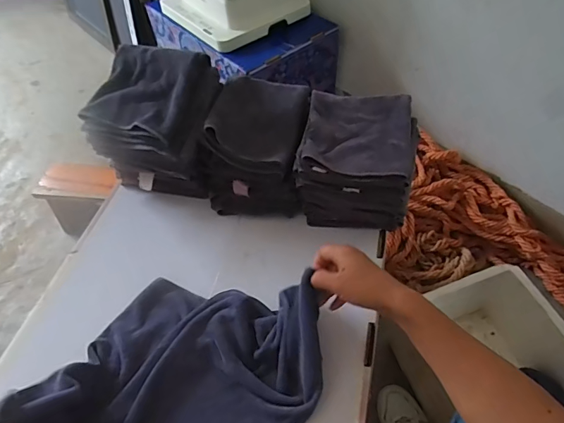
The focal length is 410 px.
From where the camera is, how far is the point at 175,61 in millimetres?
660

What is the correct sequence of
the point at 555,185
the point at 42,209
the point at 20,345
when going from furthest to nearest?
the point at 42,209 → the point at 555,185 → the point at 20,345

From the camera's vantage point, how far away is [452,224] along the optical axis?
107.1cm

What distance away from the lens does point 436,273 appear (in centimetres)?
99.9

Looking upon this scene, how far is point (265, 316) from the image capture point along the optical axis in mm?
575

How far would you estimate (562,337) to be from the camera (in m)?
0.749

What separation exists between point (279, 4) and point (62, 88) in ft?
3.603

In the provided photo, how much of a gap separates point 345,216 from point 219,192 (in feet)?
0.708

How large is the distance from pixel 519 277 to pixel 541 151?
516 mm

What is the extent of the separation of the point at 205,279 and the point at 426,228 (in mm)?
637

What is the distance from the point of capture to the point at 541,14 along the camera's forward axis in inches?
32.67

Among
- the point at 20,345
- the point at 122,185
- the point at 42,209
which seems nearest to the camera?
the point at 20,345

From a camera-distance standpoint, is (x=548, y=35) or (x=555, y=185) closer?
(x=548, y=35)

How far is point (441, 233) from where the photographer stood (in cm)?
104.5

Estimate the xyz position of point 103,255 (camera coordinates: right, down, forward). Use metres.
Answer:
(-0.293, 0.073, 0.703)

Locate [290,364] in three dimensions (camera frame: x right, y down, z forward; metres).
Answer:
(0.012, 0.198, 0.534)

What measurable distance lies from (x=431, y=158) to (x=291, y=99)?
562 millimetres

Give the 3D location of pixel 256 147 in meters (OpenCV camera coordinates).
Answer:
(-0.037, -0.098, 0.634)

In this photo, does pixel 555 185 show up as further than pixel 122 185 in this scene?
Yes

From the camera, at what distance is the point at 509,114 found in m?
1.126

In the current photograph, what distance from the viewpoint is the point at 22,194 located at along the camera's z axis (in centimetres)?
138.0

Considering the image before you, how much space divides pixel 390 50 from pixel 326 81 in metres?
0.219

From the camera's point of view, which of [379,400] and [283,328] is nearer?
[283,328]
